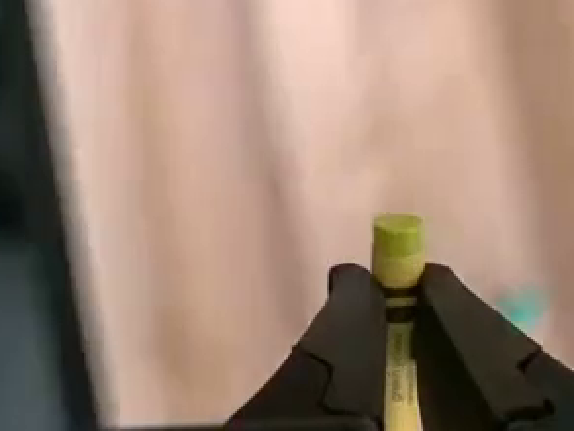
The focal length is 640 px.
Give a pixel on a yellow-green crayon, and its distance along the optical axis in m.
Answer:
[394,277], 0.096 m

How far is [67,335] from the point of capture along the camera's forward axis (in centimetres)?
27.8

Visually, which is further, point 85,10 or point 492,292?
point 85,10

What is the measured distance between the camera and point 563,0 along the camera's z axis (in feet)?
0.772

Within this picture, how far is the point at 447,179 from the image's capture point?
24.6 cm

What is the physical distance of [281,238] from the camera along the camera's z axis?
0.260 meters

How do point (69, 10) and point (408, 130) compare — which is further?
point (69, 10)

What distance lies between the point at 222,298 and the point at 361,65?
11.0 cm

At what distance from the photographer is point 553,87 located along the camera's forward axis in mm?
237

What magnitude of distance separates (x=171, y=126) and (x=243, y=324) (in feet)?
0.284

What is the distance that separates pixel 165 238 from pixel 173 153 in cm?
3.5

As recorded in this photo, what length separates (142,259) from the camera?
0.272 m

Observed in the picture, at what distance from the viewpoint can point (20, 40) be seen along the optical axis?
280 millimetres

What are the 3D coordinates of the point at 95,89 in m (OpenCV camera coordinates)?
(-0.079, -0.053, 0.274)

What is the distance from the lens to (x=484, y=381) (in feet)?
0.217

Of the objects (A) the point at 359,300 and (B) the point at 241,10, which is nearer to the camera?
(A) the point at 359,300

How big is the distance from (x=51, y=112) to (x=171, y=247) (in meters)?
0.077

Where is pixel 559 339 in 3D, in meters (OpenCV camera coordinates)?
(0.106, 0.048, 0.239)
